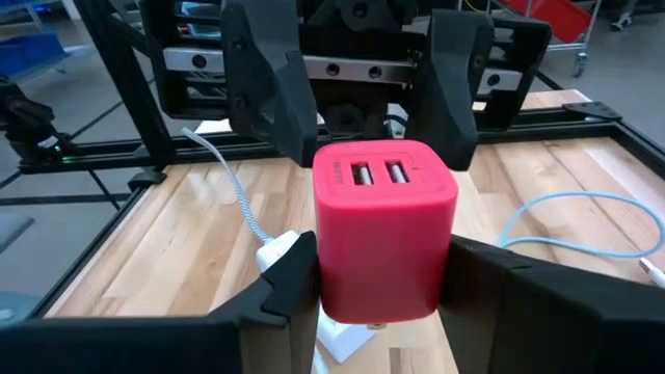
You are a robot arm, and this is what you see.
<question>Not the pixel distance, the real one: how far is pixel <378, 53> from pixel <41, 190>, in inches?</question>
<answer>around 101.8 in</answer>
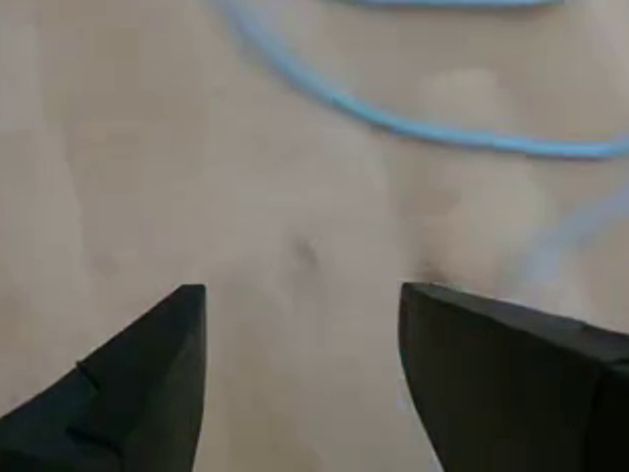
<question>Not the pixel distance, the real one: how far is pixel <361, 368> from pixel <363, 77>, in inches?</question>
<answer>around 3.5 in</answer>
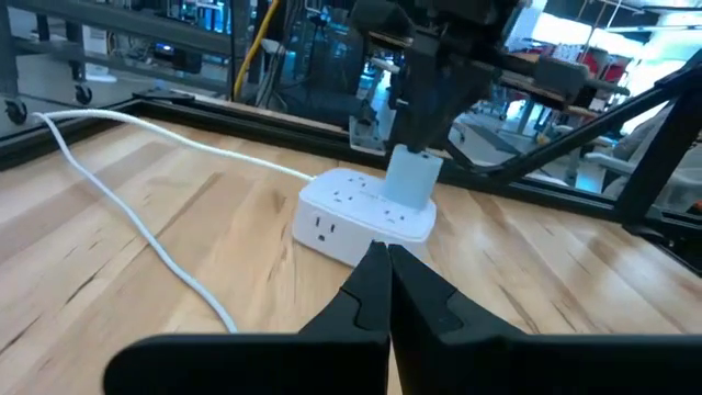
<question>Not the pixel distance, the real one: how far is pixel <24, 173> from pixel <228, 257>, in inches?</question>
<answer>around 7.5 in</answer>
